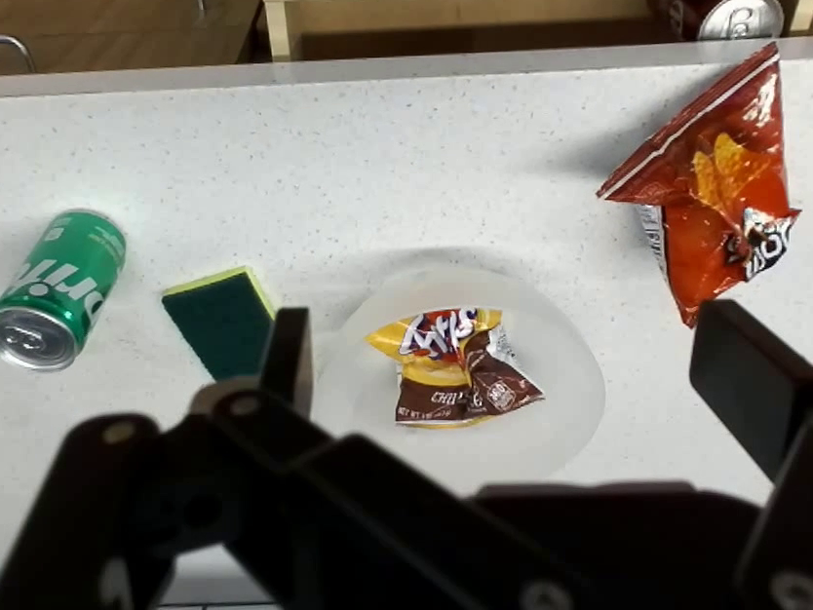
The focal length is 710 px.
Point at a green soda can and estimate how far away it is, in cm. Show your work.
Pixel: (59, 288)
Edge pixels: (13, 363), (111, 220)
Span in the image = √((111 - 13)² + (363 - 220)²) = 173 px
Actual span ≈ 11.1 cm
Depth = focal length · actual span / span in the image = 710 · 11.1 / 173 = 45.6 cm
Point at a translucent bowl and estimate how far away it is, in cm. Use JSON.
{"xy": [566, 405], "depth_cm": 52.1}
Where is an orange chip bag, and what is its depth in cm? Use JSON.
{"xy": [722, 190], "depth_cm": 41.6}
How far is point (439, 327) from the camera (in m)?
0.513
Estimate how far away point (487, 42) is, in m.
0.582
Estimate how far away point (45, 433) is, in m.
0.641
